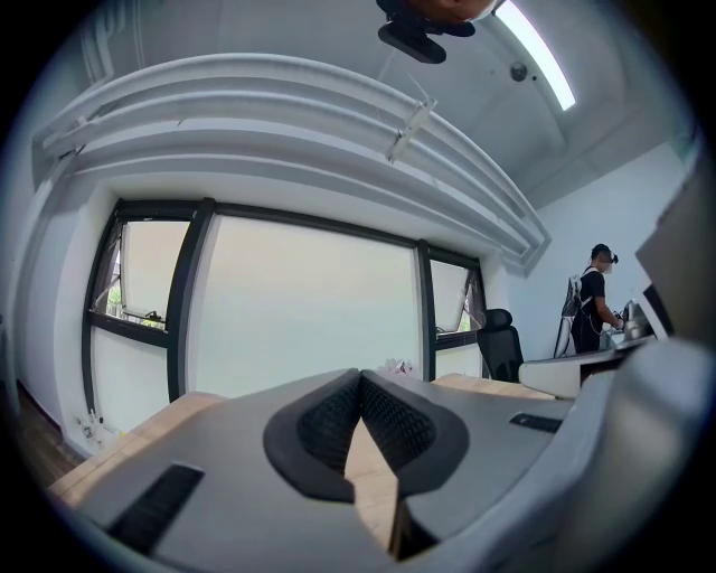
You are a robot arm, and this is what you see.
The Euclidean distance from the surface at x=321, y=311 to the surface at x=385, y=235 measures 75.7 centimetres.
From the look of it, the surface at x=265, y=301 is 91.2 centimetres from the camera.
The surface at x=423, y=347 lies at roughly 120.3 centimetres from the camera.
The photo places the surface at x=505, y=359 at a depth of 89.0 centimetres.
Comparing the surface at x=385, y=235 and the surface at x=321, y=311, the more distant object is the surface at x=385, y=235.
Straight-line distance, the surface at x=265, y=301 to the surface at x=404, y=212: 103.0 centimetres.
